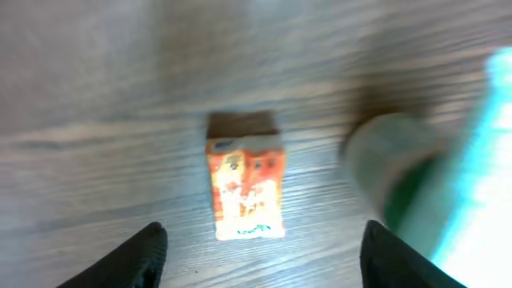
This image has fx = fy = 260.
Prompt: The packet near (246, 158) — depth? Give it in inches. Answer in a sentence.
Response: The packet near (246, 158) has a depth from the camera of 6 inches.

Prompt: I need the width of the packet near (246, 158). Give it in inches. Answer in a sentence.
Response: The packet near (246, 158) is roughly 2 inches across.

